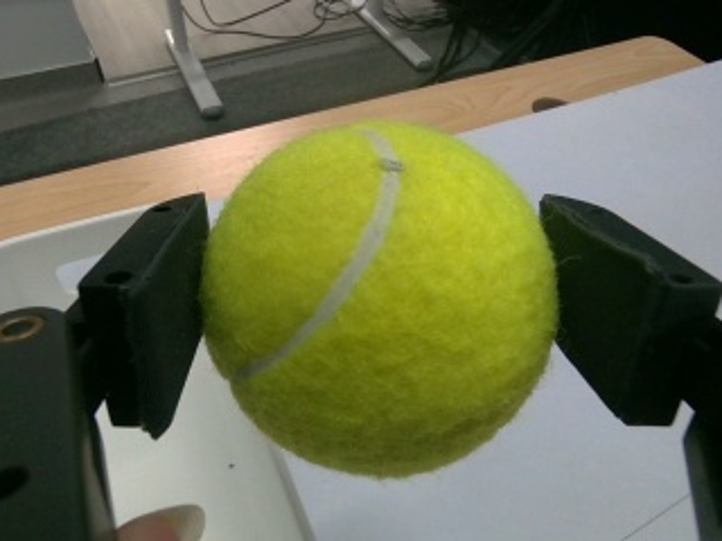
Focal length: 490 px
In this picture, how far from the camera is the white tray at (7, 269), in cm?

21.0 cm

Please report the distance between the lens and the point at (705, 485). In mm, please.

70 mm

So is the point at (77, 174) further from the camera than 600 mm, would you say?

nope

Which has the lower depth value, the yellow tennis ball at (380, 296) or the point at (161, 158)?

the yellow tennis ball at (380, 296)

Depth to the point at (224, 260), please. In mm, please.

73 mm

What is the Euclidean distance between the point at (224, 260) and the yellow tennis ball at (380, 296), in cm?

2.6 cm

